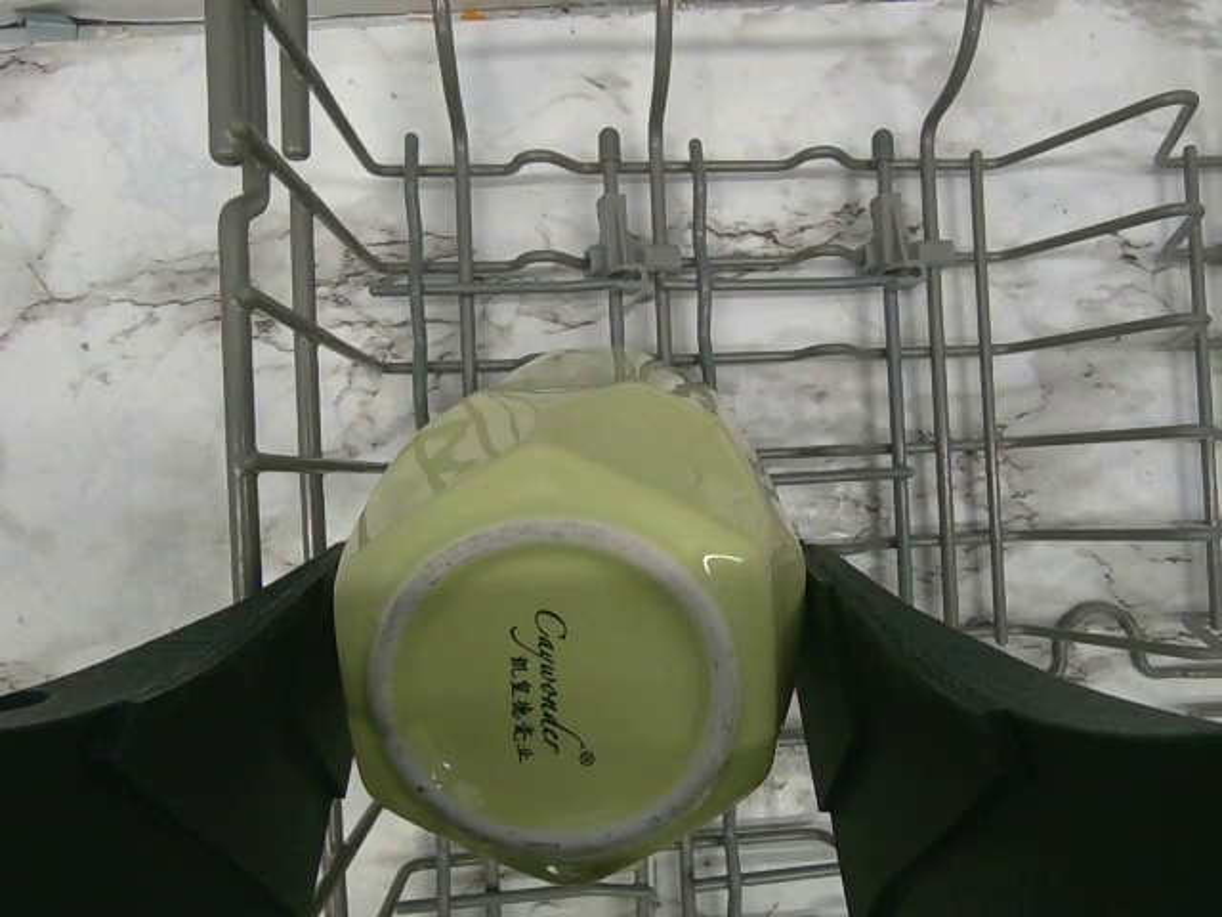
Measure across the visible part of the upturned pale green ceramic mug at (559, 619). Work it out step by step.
Real span ≈ 7.2 cm
Endpoints: (441, 417), (686, 836)
Span in the image = √((686 - 441)² + (836 - 417)²) = 485 px
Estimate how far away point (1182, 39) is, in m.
0.242
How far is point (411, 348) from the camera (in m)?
0.227
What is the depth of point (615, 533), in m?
0.097
